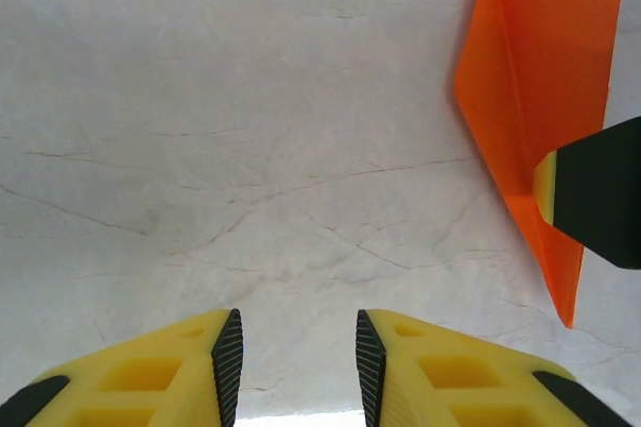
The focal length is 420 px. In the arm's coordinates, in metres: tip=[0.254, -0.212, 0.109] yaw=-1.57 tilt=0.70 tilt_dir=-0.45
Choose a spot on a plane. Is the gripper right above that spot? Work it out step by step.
Plane: pixel (539, 78)
Going straight down, the gripper lands at: (223, 289)
Offset right in the image ≈ 0.167 m
Offset up in the image ≈ 0.108 m
Image right, in the arm's axes = (cos(yaw), sin(yaw)) = (cos(-1.57), sin(-1.57)) = (0.001, -1.000)
Image up, in the arm's axes = (-sin(yaw), cos(yaw)) = (1.000, 0.001)
Move = offset right · image right + offset up · image up = 0.167 · (0.001, -1.000) + 0.108 · (1.000, 0.001) = (0.108, -0.167) m
Target = tip + move = (0.254, -0.212) + (0.108, -0.167) = (0.362, -0.379) m
Distance to move = √(0.108² + (-0.167)²) = 0.199 m
Lined up (within 0.02 m)? 0.199 ≥ 0.02, so no
